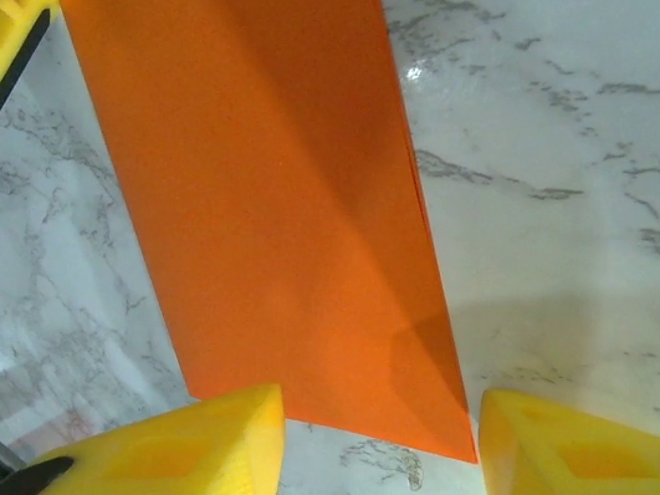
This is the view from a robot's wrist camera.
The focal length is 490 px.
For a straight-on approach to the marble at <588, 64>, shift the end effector 2.7 cm right and 6.4 cm up.
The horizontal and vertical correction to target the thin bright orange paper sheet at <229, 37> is 3.1 cm left and 6.5 cm up.
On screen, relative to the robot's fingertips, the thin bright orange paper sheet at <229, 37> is higher.
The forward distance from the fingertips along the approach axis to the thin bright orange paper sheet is 3.4 cm.
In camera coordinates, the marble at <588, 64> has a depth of 6.4 cm.
